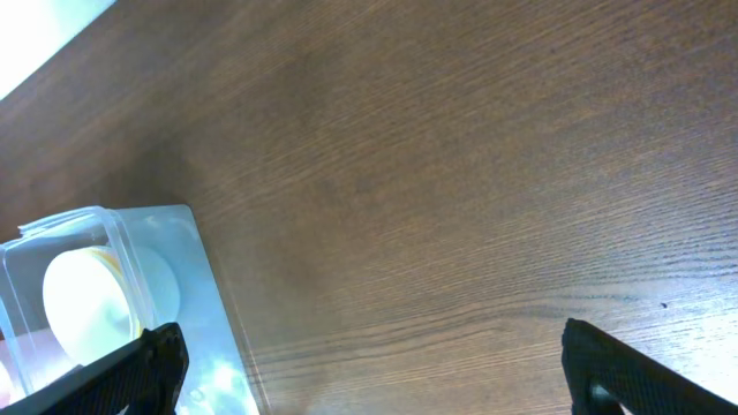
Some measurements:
Along the camera's viewing axis, the spot at 69,310 is 36.5 cm out.
The segment joining the spot at 646,152 and the spot at 434,224 has a length of 15.3 cm.
Comparing the spot at 646,152 and the spot at 389,240, the more distant object is the spot at 389,240.
A string stretched from the spot at 720,340 to the spot at 389,240 would measure 23.8 cm.
The distance from the camera to the spot at 720,340 comes out to 25.2 cm.
The estimated distance from the spot at 245,102 to the spot at 69,310 is 26.9 cm.
